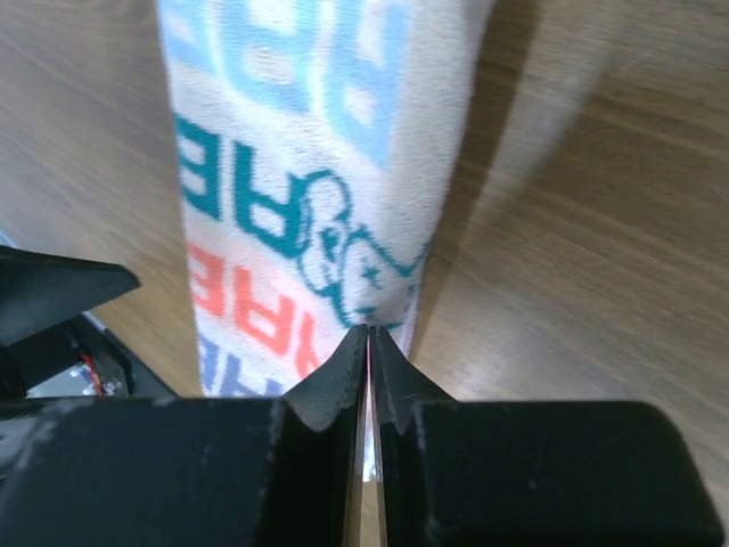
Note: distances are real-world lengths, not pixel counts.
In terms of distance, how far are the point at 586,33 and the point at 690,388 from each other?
0.366 feet

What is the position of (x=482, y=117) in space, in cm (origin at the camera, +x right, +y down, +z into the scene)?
(3.6, -4.5, 13.5)

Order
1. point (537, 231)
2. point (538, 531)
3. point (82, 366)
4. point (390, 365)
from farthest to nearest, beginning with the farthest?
point (82, 366) → point (537, 231) → point (390, 365) → point (538, 531)

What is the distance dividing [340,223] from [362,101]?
0.151ft

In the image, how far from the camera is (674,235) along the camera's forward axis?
0.118 metres

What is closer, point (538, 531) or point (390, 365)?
point (538, 531)

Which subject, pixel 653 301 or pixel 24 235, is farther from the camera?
pixel 24 235

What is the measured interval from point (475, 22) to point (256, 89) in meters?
0.082

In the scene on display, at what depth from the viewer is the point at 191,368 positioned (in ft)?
1.201

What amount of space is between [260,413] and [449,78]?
10.4cm

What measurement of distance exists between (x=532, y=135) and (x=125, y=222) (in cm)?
30.1

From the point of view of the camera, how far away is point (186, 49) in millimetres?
161

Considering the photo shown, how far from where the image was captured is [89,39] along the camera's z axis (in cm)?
24.3

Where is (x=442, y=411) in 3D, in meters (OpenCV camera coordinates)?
(0.007, 0.014, 0.040)

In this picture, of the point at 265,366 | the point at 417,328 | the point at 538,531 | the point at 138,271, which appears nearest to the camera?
the point at 538,531

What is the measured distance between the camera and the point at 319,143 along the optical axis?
0.152 meters

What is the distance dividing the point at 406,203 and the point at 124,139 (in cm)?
22.0

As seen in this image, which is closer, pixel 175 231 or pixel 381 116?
pixel 381 116

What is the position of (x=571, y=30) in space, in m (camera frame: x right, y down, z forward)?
(0.054, -0.061, 0.112)

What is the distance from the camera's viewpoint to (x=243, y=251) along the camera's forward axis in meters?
0.203

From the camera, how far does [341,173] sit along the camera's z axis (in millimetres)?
151

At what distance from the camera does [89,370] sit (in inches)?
18.86

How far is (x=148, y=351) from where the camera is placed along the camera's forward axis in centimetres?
40.9
